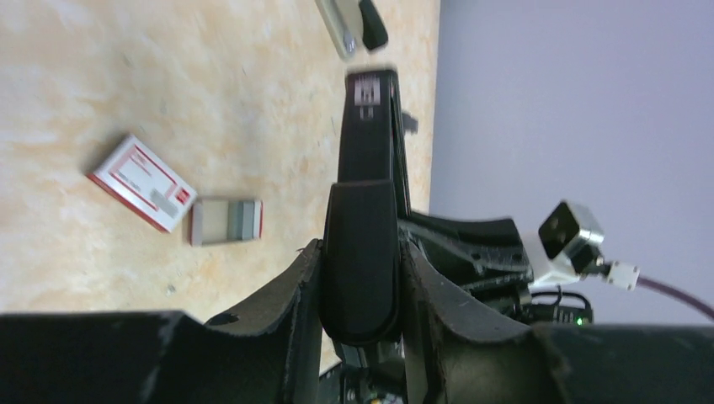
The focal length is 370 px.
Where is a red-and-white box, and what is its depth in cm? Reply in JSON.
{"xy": [132, 174], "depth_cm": 25.0}
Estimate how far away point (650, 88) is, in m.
0.649
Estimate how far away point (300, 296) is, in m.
0.090
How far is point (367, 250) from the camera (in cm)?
13.1
